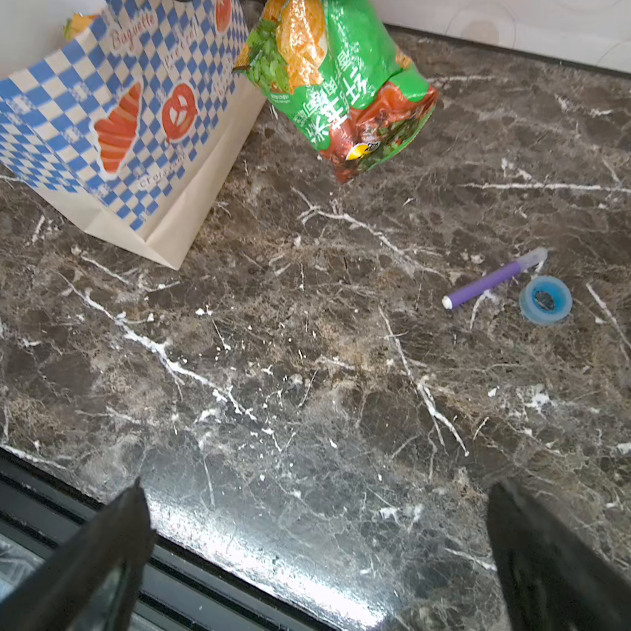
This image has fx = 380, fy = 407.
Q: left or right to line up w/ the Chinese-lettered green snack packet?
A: right
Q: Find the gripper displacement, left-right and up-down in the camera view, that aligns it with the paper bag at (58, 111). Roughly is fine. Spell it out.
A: left nineteen centimetres, up seven centimetres
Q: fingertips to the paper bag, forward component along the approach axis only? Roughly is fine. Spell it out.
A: twenty-three centimetres
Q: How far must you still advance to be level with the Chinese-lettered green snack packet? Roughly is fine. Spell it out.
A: twenty-two centimetres
